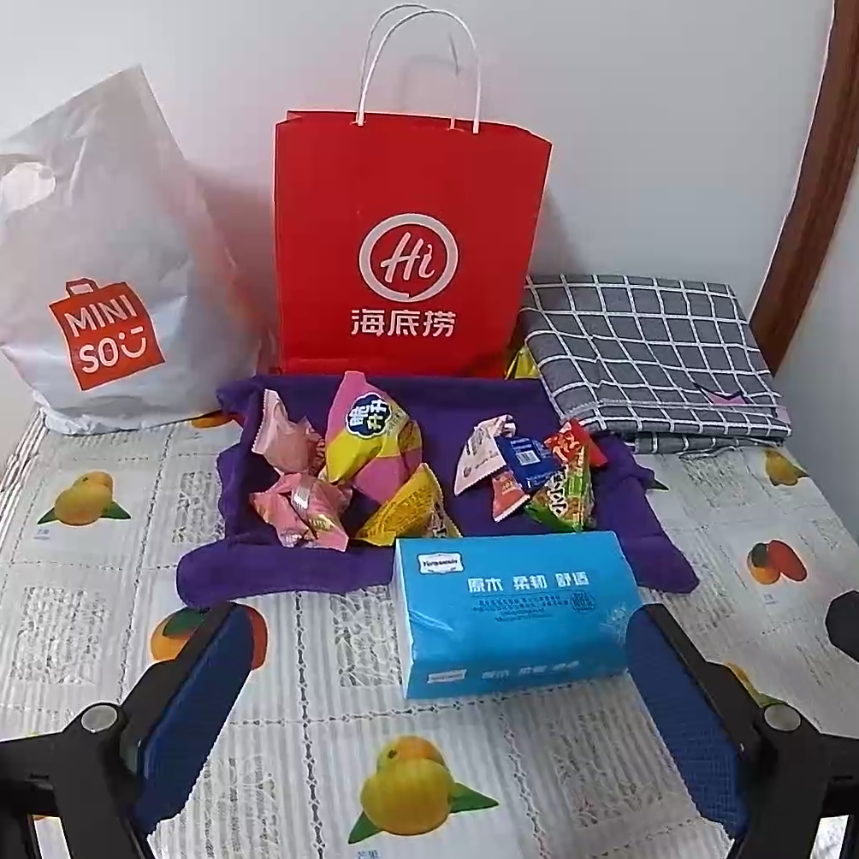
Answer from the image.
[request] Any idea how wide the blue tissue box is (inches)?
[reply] The blue tissue box is approximately 3.9 inches in width.
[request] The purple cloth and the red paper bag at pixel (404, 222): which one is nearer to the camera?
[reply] Comparing the purple cloth with the red paper bag at pixel (404, 222), the nearer to the camera is the purple cloth.
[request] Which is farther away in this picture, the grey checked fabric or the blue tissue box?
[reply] Of the grey checked fabric and the blue tissue box, the one farther from the camera is the grey checked fabric.
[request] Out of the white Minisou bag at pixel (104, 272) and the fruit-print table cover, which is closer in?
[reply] Comparing the white Minisou bag at pixel (104, 272) and the fruit-print table cover, the smaller distance from the camera belongs to the fruit-print table cover.
